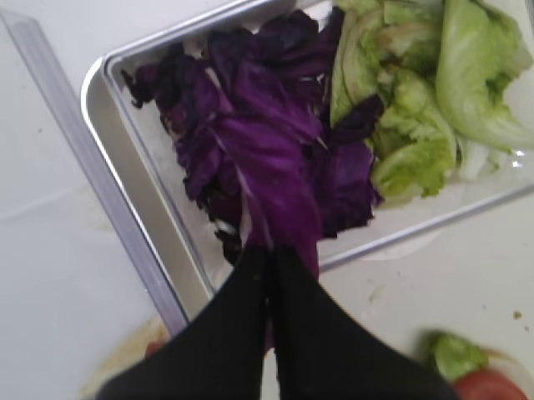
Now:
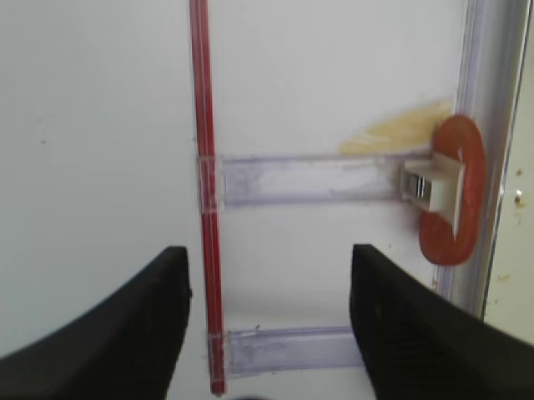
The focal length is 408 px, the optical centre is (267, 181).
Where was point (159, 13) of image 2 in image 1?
out of view
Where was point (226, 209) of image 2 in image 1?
out of view
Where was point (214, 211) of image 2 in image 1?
out of view
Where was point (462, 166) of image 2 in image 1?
out of view
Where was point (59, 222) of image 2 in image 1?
out of view
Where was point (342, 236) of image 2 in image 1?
out of view
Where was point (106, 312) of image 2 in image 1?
on the gripper
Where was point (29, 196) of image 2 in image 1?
out of view
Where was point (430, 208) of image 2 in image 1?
out of view
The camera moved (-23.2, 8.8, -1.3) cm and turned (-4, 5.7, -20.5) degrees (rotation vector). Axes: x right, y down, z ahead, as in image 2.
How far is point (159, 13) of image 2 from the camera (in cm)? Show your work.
Match in image 1: out of view, so can't triangulate
Depth ≈ 23.8 cm
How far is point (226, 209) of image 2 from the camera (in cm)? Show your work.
Match in image 1: out of view, so can't triangulate
Depth ≈ 27.4 cm
